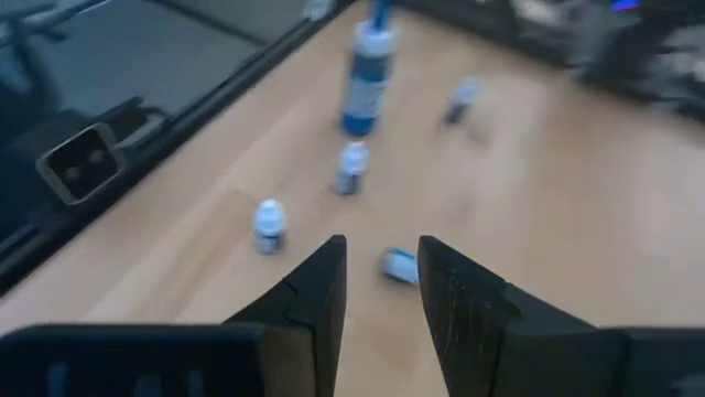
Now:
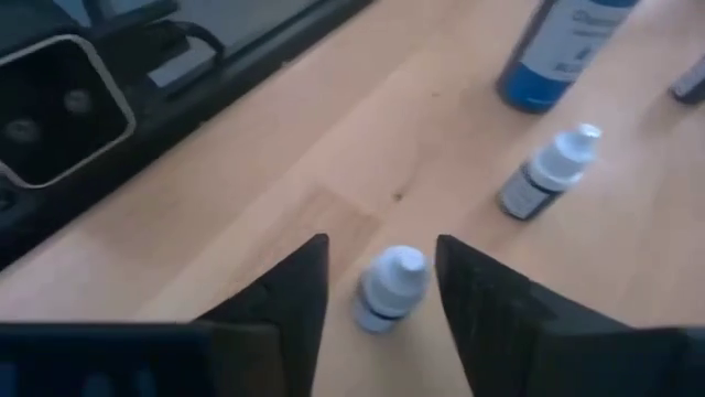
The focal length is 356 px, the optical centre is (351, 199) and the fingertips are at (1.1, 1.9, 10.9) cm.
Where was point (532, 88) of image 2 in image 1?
[354, 124]
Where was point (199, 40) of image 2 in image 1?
[153, 116]
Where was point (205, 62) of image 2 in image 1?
[155, 127]
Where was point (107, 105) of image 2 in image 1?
[108, 157]
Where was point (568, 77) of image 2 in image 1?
[370, 116]
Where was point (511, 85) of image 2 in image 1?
[343, 124]
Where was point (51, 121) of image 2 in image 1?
[84, 167]
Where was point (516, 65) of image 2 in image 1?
[343, 114]
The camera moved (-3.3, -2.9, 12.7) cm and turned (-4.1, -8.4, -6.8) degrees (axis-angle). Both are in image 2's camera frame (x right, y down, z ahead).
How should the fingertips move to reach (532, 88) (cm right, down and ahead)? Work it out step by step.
Same point in image 1: (354, 124)
Lens distortion: small
With the camera's turn undone = (354, 124) rotated by (4.1, 8.4, 6.8) degrees = (418, 100)
Disparity in x = 418 - 532 = -114 px
Pixels from centre = 418 - 351 = 67 px
Depth = (focal length * move right - pixels from centre * move ahead) / disparity = (356 * (-3.3) - 67 * 12.7) / (-114) = (-1174.8 - 850.9) / (-114) = -2025.7 / (-114) = 17.8 cm
Right of the camera = (x - centre x) * depth / focal length = (532 - 351) * 17.8 / 356 = 9.1 cm
Down from the camera = (y - centre y) * depth / focal length = (88 - 199) * 17.8 / 356 = -5.6 cm
Offset = (right, down, depth) - fingertips = (9.1, -5.6, 17.8) - (1.1, 1.9, 10.9) = (8.0, -7.5, 6.9) cm
Would closing now pinch that exact spot? no
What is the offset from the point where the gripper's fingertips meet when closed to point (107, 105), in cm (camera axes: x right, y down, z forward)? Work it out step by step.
Same point in image 1: (108, 157)
Lens distortion: small
With the camera's turn undone = (108, 157) rotated by (4.1, 8.4, 6.8) degrees = (183, 112)
Disparity in x = 183 - 107 = 76 px
Pixels from centre = 183 - 351 = -168 px
Depth = (focal length * move right - pixels from centre * move ahead) / disparity = (356 * (-3.3) - (-168) * 12.7) / 76 = (-1174.8 - (-2133.6)) / 76 = 958.8 / 76 = 12.6 cm
Right of the camera = (x - centre x) * depth / focal length = (107 - 351) * 12.6 / 356 = -8.6 cm
Down from the camera = (y - centre y) * depth / focal length = (105 - 199) * 12.6 / 356 = -3.3 cm
Offset = (right, down, depth) - fingertips = (-8.6, -3.3, 12.6) - (1.1, 1.9, 10.9) = (-9.7, -5.2, 1.7) cm
Would closing now pinch that exact spot? no
